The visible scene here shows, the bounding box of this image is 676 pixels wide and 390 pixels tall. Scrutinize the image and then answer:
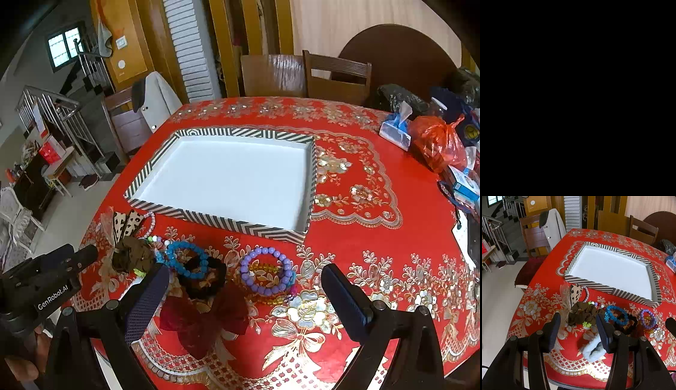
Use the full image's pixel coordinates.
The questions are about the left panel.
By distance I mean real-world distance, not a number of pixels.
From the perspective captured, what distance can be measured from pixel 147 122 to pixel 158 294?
3.413ft

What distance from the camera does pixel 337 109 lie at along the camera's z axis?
49.0cm

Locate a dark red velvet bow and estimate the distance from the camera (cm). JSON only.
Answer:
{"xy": [198, 324], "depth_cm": 19.0}

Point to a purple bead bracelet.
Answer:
(269, 271)

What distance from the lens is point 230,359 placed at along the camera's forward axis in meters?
0.17

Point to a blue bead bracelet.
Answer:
(188, 260)

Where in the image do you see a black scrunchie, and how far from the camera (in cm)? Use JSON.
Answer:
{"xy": [204, 282], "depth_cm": 23.2}

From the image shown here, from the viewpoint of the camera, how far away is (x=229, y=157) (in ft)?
1.22

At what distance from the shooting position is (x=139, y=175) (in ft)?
1.09

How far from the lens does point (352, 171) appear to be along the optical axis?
31.8 centimetres

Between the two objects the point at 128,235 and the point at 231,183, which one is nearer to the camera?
the point at 128,235

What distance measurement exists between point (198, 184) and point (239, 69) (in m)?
0.97

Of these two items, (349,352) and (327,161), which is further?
(327,161)

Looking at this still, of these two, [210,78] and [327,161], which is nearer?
[327,161]

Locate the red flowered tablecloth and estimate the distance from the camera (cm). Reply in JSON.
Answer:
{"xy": [375, 192], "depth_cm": 28.3}

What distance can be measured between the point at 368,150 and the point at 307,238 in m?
0.30

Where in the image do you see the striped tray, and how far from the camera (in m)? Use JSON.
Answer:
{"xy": [228, 224], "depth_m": 0.253}

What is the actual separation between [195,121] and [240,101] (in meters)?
0.19

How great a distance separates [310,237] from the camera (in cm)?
25.3

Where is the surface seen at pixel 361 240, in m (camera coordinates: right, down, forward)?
(0.181, 0.042, 0.236)

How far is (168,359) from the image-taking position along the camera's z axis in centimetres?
17.0

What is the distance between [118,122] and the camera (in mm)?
810

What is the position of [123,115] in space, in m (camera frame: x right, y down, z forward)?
(-0.674, -0.559, 0.786)
